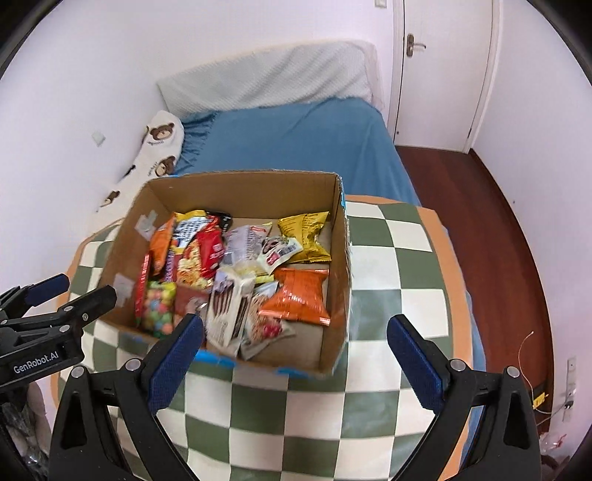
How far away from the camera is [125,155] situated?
1.018 metres

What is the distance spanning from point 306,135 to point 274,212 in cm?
89.1

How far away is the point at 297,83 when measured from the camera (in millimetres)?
1221

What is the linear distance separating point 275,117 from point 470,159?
181.3 centimetres

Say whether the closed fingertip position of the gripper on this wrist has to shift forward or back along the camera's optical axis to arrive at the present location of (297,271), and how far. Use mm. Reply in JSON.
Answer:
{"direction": "forward", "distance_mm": 169}

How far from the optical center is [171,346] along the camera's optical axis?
81 mm

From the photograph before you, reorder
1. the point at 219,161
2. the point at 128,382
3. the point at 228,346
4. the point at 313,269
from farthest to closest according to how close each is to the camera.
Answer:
the point at 219,161 > the point at 313,269 > the point at 228,346 > the point at 128,382

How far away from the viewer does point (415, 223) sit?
0.394 metres

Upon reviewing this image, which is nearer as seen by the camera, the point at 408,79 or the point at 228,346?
the point at 228,346

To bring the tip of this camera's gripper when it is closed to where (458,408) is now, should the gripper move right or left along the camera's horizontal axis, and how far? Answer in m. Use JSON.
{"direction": "right", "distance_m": 0.050}

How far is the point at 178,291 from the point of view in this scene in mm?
300

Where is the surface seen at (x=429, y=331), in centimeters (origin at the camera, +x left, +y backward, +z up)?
(-19.5, -27.2, -11.6)

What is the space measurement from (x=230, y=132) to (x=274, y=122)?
272 millimetres

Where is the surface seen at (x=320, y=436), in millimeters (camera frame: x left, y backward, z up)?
(-37, -233, -252)

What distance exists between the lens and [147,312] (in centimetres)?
29.0

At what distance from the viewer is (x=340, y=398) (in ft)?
0.837

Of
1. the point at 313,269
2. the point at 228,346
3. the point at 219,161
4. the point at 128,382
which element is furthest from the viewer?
the point at 219,161

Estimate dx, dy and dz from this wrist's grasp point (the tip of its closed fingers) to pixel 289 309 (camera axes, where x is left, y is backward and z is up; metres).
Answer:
(0.007, -0.139, -0.034)

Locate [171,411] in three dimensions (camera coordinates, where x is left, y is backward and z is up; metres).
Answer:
(0.195, -0.257, -0.255)

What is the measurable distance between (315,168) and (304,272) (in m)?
0.749

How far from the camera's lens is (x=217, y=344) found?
265mm

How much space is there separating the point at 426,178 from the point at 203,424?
182.3 centimetres

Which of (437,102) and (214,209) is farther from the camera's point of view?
(437,102)

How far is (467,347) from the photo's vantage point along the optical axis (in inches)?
9.73

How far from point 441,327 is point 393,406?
0.134m

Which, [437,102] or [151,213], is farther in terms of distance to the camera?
[437,102]

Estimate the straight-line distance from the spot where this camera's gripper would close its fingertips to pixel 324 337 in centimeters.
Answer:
17.2
